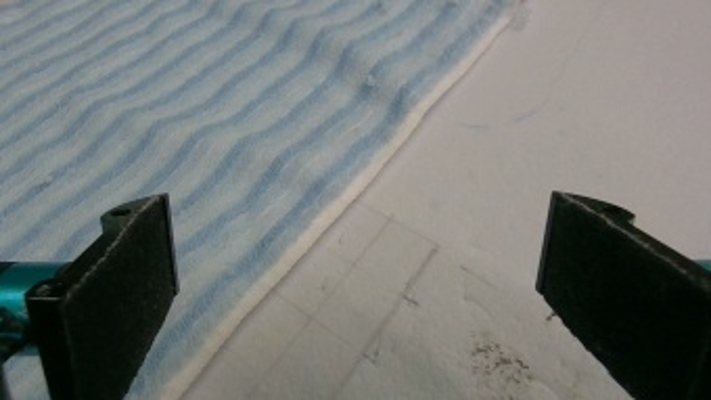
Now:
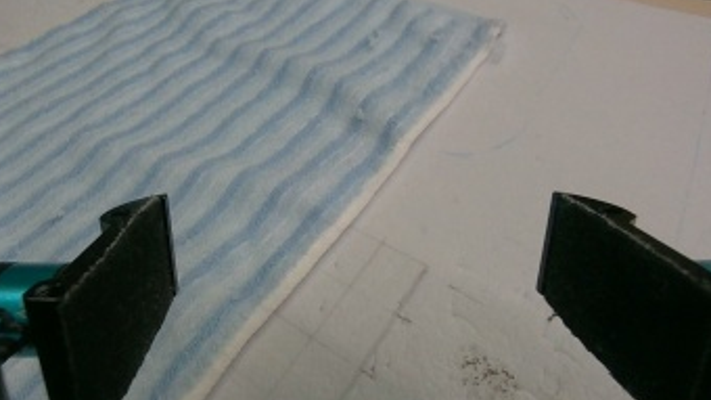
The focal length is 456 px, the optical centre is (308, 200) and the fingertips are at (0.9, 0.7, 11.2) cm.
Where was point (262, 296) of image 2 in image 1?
[259, 272]
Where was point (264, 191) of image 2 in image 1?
[265, 161]
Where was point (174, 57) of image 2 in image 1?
[174, 17]
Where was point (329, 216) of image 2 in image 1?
[333, 189]
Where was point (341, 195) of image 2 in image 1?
[348, 167]
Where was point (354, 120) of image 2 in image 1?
[363, 87]
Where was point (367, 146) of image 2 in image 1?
[376, 115]
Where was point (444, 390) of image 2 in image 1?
[452, 379]
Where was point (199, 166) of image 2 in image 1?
[196, 132]
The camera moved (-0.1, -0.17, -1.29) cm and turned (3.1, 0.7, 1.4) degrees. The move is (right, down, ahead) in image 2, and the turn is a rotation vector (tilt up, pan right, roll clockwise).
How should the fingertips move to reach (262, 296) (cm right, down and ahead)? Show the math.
In image 1: (259, 272)
Lens distortion: small
Corrected for the turn = (259, 272) rotated by (-3.1, -0.7, -1.4) degrees = (255, 299)
Disparity in x = 255 - 262 = -7 px, too small to triangulate
Depth by eye ≈ 16.7 cm
Right of the camera = (x - centre x) * depth / focal length = (262 - 308) * 16.7 / 456 = -1.7 cm
Down from the camera = (y - centre y) * depth / focal length = (296 - 200) * 16.7 / 456 = 3.5 cm
Offset = (right, down, depth) - fingertips = (-1.7, 3.5, 16.7) - (0.9, 0.7, 11.2) = (-2.6, 2.8, 5.5) cm
Between the fingers? no
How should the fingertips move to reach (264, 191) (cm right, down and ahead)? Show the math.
In image 1: (265, 161)
Lens distortion: small
Corrected for the turn = (265, 161) rotated by (-3.1, -0.7, -1.4) degrees = (259, 187)
Disparity in x = 259 - 264 = -5 px, too small to triangulate
Depth by eye ≈ 20.1 cm
Right of the camera = (x - centre x) * depth / focal length = (264 - 308) * 20.1 / 456 = -1.9 cm
Down from the camera = (y - centre y) * depth / focal length = (191 - 200) * 20.1 / 456 = -0.4 cm
Offset = (right, down, depth) - fingertips = (-1.9, -0.4, 20.1) - (0.9, 0.7, 11.2) = (-2.8, -1.1, 8.9) cm
Between the fingers? no
